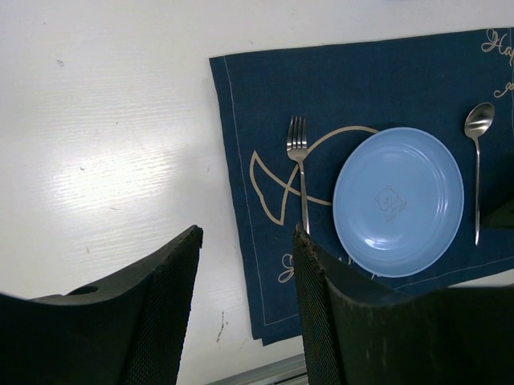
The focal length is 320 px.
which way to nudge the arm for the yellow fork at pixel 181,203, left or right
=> The camera can't see the yellow fork from here.
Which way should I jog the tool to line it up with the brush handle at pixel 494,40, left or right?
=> I can't find the brush handle in this picture.
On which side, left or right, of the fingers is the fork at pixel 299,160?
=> To bring the tool in line with the fork at pixel 299,160, nudge it right.
